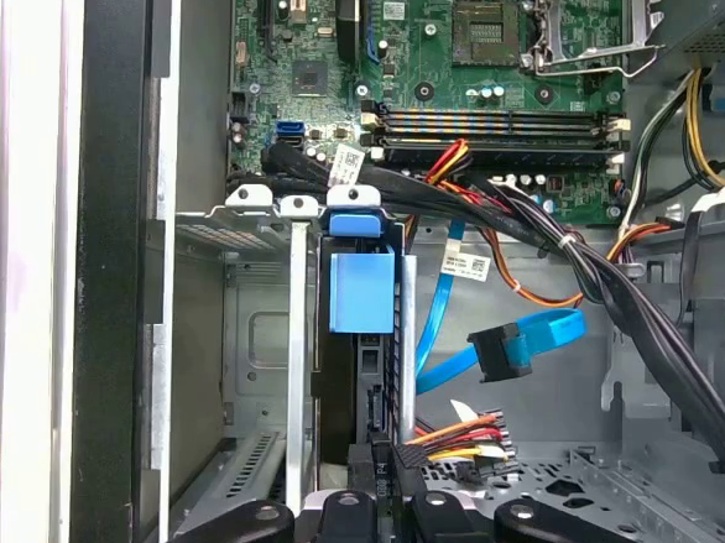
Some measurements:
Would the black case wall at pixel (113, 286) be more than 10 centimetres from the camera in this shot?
Yep
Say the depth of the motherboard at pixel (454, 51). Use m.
Approx. 0.31 metres
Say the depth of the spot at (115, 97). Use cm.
Approx. 14 centimetres
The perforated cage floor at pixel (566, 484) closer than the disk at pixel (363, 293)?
Nope
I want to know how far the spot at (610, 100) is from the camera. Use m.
Approx. 0.31 metres
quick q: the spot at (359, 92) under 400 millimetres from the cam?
Yep
